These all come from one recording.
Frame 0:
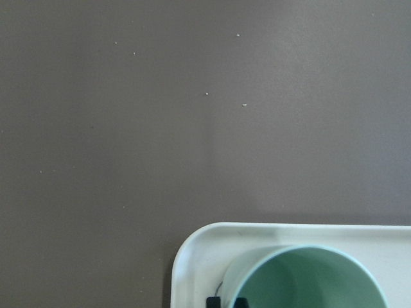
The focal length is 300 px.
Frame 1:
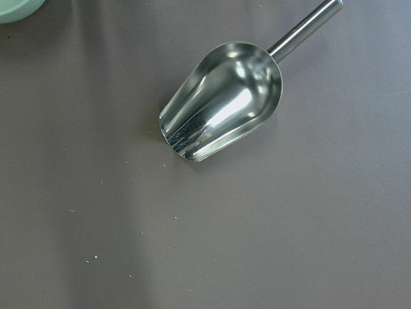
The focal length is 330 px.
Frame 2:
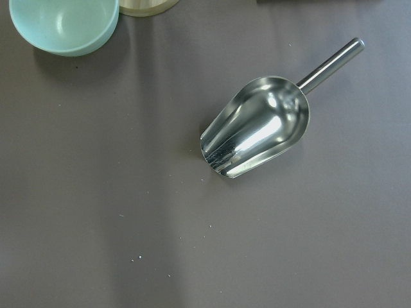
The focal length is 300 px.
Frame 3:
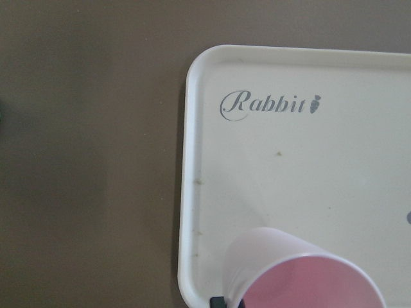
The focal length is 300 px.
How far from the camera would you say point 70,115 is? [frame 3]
Estimated at 251 millimetres.

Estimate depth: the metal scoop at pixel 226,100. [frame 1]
Approximately 369 millimetres.

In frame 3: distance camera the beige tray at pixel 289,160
Its depth is about 251 millimetres.

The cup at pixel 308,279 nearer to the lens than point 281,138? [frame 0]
Yes.

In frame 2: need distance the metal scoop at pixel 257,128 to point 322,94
My estimate is 111 millimetres.

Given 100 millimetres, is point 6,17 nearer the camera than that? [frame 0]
No.

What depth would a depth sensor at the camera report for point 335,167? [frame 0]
Roughly 237 millimetres.

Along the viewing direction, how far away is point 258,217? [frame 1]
Depth: 395 millimetres.

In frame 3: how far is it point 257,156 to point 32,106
Estimated: 193 millimetres.

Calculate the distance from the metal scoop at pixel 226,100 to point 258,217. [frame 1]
I'd say 144 millimetres.

